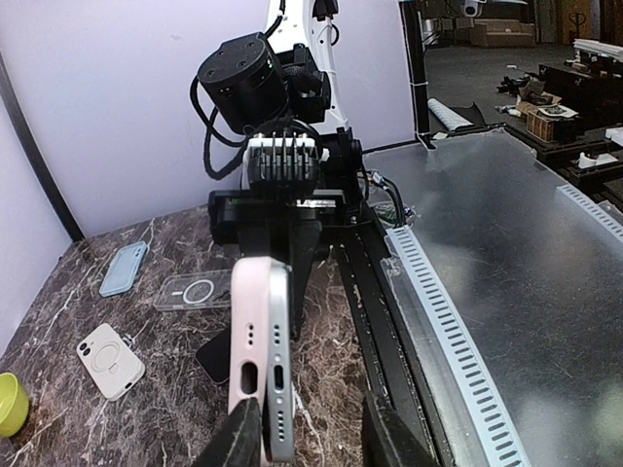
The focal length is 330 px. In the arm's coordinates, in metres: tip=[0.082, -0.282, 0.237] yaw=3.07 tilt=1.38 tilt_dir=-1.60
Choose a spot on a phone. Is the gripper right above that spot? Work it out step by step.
Phone: pixel (109, 360)
Where the gripper would land: below the picture
Error right in the picture ≈ -0.340 m
Error up in the picture ≈ 0.182 m
Picture right, in the arm's axes = (cos(yaw), sin(yaw)) = (cos(3.07), sin(3.07)) = (-0.997, 0.072)
Picture up, in the arm's axes = (-sin(yaw), cos(yaw)) = (-0.072, -0.997)
Move = error right × picture right + error up × picture up = -0.340 × (-0.997, 0.072) + 0.182 × (-0.072, -0.997) = (0.326, -0.206) m
Goal = tip + move = (0.082, -0.282) + (0.326, -0.206) = (0.408, -0.488) m
Distance to move = √(0.326² + (-0.206)²) = 0.386 m
Lined up (within 0.02 m)? 0.386 ≥ 0.02, so no
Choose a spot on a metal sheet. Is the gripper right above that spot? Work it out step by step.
Metal sheet: pixel (529, 267)
Where the gripper would land: below the picture
Error right in the picture ≈ 0.272 m
Error up in the picture ≈ 0.253 m
Picture right, in the arm's axes = (cos(yaw), sin(yaw)) = (cos(3.07), sin(3.07)) = (-0.997, 0.072)
Picture up, in the arm's axes = (-sin(yaw), cos(yaw)) = (-0.072, -0.997)
Move = error right × picture right + error up × picture up = 0.272 × (-0.997, 0.072) + 0.253 × (-0.072, -0.997) = (-0.289, -0.233) m
Goal = tip + move = (0.082, -0.282) + (-0.289, -0.233) = (-0.207, -0.515) m
Distance to move = √((-0.289)² + (-0.233)²) = 0.371 m
Lined up (within 0.02 m)? 0.371 ≥ 0.02, so no
